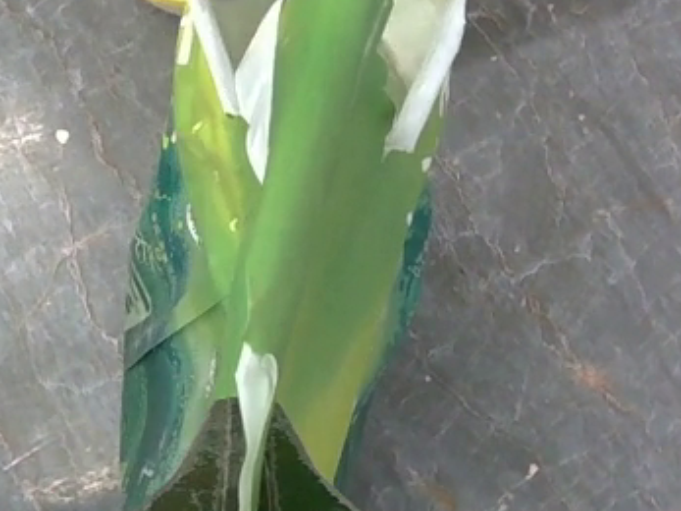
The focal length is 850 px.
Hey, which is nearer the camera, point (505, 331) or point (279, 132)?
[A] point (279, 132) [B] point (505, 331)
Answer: [A]
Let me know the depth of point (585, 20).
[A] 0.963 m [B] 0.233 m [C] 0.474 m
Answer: [C]
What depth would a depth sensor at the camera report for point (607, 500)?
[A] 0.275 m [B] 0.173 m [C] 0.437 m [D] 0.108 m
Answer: [C]
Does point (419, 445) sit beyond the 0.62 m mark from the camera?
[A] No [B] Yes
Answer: [A]
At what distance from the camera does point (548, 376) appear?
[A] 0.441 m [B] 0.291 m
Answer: [A]
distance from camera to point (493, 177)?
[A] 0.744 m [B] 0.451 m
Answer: [B]
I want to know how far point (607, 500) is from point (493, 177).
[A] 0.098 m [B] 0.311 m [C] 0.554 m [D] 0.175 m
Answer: [D]
